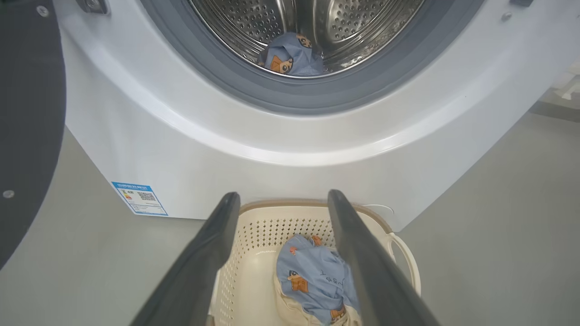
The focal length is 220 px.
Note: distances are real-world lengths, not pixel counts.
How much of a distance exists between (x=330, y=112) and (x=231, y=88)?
0.394 feet

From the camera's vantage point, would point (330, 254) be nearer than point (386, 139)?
No

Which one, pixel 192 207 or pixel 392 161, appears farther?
pixel 192 207

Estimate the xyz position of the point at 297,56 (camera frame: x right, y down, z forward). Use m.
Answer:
(0.014, -0.166, 0.369)

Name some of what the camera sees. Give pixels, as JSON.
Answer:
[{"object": "washing machine door", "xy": [27, 112]}]

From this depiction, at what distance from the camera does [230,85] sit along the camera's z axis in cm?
24.9

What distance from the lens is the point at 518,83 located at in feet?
0.743

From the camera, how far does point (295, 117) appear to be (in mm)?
285

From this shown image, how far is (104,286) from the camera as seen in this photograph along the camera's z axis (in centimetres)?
37.6

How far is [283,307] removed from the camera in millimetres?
366

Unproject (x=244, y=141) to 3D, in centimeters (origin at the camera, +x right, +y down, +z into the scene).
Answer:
(-6.3, -2.3, 31.1)

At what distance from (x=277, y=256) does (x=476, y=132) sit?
38.4cm

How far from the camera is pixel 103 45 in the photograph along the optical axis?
20.8cm

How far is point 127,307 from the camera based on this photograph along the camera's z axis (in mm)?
361

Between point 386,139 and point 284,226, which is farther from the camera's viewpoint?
point 284,226

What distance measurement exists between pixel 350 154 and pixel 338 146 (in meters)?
0.020

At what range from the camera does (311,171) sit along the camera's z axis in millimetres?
341

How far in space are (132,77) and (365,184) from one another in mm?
345
